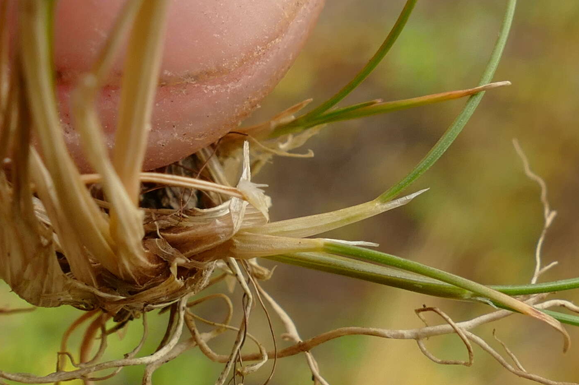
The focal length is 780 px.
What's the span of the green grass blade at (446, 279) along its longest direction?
1.2 cm
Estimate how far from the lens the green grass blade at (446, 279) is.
3.7 cm
